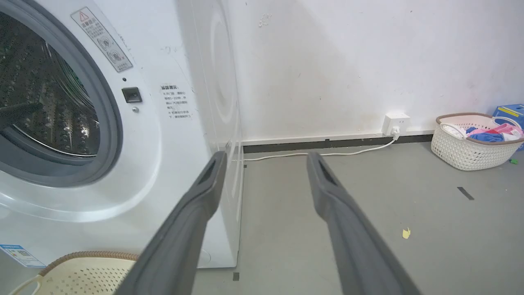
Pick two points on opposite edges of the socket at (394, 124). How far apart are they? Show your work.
Actual size ~ 10.7 cm
Opposite edges: (383, 124), (409, 124)
Apparent size = 409 - 383 = 26 px
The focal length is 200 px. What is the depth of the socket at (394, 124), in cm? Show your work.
Depth = focal length * actual size / apparent size = 200 * 10.7 / 26 = 82.3 cm
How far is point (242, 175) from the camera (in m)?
0.79
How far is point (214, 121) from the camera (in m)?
0.35
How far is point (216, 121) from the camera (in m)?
0.37
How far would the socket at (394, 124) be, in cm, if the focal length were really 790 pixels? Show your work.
Depth = focal length * actual size / apparent size = 790 * 10.7 / 26 = 325.1 cm
